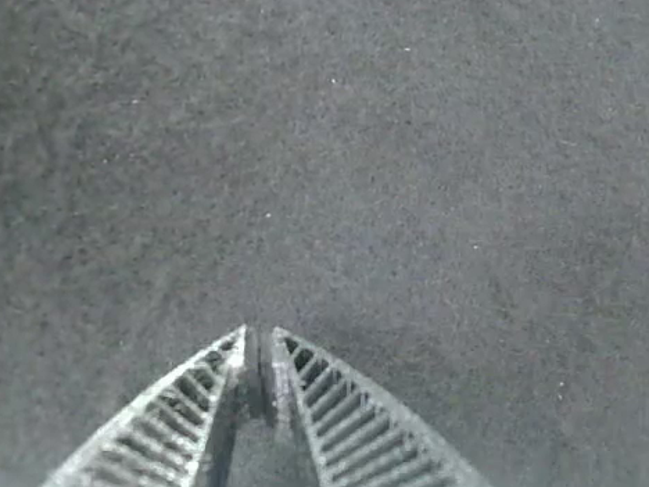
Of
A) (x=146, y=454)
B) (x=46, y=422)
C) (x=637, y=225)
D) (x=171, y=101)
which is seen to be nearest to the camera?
(x=146, y=454)

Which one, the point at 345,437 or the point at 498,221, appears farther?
the point at 498,221

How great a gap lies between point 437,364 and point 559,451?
0.039 meters

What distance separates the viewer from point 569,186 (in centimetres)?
18.1

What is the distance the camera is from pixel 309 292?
0.158 m

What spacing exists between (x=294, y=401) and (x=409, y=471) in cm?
2.8

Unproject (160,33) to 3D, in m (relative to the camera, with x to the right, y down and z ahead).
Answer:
(-0.042, -0.054, 0.164)

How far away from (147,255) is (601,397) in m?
0.124

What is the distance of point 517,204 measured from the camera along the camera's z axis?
176 millimetres

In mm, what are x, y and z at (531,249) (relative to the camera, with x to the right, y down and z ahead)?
(57, 2, 174)

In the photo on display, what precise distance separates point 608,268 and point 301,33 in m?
0.106

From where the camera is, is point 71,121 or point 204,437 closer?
point 204,437

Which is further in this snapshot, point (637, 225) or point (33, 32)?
point (637, 225)

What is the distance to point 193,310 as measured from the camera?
151 millimetres

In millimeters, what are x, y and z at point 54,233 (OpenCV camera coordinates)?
(-63, -2, 147)

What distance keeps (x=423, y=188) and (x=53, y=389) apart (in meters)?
0.105

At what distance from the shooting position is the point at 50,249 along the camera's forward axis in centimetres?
14.6

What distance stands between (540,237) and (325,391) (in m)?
0.089

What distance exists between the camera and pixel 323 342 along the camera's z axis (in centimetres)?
15.6

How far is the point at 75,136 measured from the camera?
0.502 ft

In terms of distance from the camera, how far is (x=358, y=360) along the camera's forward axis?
0.157m

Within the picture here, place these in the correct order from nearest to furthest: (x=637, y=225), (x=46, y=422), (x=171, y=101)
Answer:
1. (x=46, y=422)
2. (x=171, y=101)
3. (x=637, y=225)

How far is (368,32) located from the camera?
177mm
